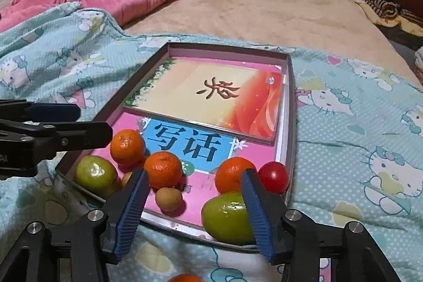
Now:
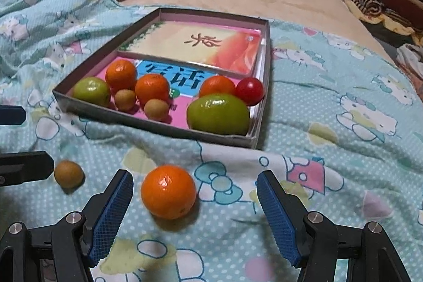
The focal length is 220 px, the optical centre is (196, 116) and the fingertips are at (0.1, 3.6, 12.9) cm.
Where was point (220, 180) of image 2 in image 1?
out of view
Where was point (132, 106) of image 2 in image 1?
[142, 186]
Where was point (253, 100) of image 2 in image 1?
[276, 191]
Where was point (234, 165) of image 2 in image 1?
[251, 272]
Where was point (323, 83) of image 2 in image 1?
[352, 138]
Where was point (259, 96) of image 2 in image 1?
[284, 187]
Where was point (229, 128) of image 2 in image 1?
[247, 237]
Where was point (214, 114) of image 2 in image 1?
[231, 223]
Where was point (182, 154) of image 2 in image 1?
[198, 260]
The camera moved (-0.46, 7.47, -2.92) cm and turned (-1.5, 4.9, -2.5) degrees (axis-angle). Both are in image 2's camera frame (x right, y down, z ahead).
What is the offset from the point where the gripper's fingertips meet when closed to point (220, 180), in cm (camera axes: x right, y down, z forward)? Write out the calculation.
Same point in image 1: out of view, so can't triangulate
Estimated depth ≈ 16.4 cm
Right of the camera ≈ 1.8 cm
Down from the camera ≈ 5.0 cm
From the fingertips = (right, down, depth) - fingertips = (1.8, 5.0, 16.4) - (0.1, 3.6, 12.9) = (1.7, 1.4, 3.5) cm
Between the fingers? no
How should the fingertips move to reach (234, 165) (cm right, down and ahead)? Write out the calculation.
Same point in image 1: (251, 272)
Lens distortion: too large to triangulate
Estimated depth ≈ 16.2 cm
Right of the camera = (x - centre x) × depth / focal length = (234 - 196) × 16.2 / 220 = 2.8 cm
Down from the camera = (y - centre y) × depth / focal length = (165 - 116) × 16.2 / 220 = 3.6 cm
From the fingertips = (right, down, depth) - fingertips = (2.8, 3.6, 16.2) - (0.1, 3.6, 12.9) = (2.7, 0.0, 3.3) cm
Between the fingers? no
